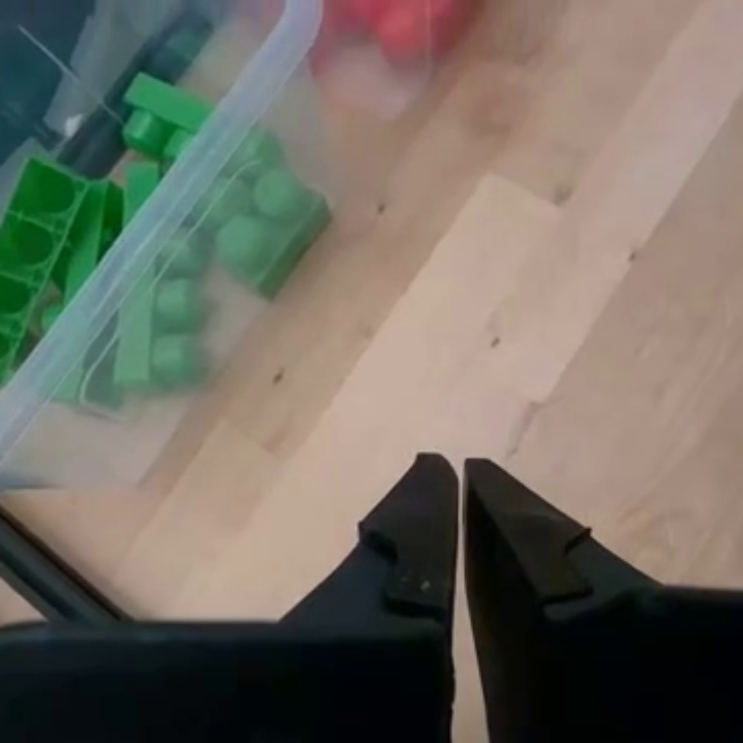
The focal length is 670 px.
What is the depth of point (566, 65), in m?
0.382
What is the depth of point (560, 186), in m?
0.366
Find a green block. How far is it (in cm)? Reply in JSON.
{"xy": [265, 238], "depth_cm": 33.9}
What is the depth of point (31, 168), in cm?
35.4
